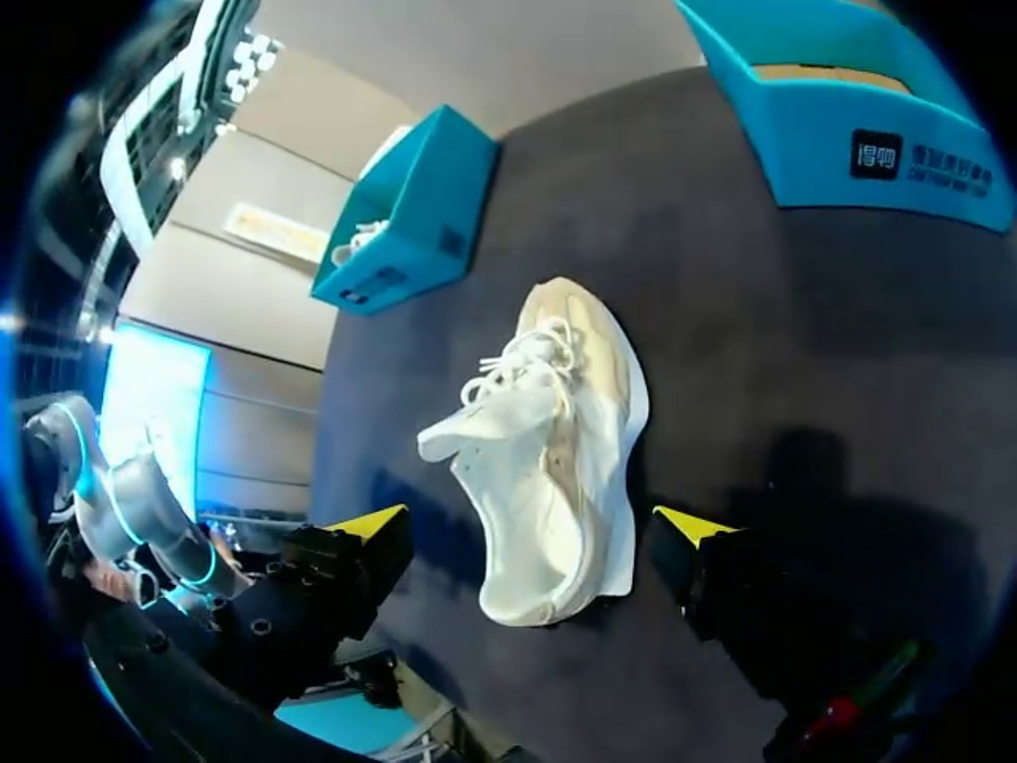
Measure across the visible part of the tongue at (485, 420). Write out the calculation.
Actual span ≈ 8.6 cm
Opposite edges: (418, 443), (555, 398)
Apparent span = sqrt((555 - 418)^2 + (443 - 398)^2) = 144 px
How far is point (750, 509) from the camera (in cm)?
20.1
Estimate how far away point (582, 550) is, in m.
0.19
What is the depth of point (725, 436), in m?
0.23
